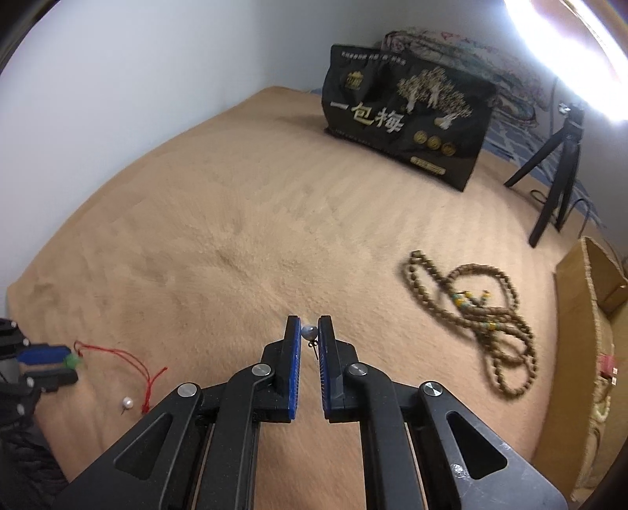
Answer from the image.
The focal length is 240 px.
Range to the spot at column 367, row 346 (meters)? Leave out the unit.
0.15
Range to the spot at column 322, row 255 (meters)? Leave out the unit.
0.19
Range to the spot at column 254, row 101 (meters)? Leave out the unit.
0.45
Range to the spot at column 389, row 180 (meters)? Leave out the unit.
0.26
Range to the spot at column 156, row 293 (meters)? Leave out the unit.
0.17
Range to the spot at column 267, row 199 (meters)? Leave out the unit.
0.24
